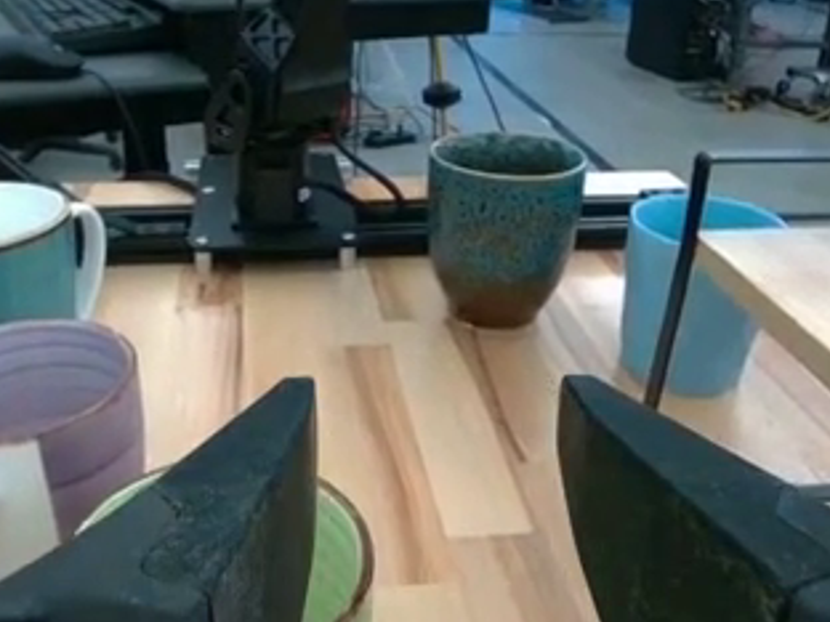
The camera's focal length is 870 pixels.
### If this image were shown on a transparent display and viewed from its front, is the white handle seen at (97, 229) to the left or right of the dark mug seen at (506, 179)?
left

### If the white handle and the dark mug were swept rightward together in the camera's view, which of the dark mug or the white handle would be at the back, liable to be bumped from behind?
the white handle

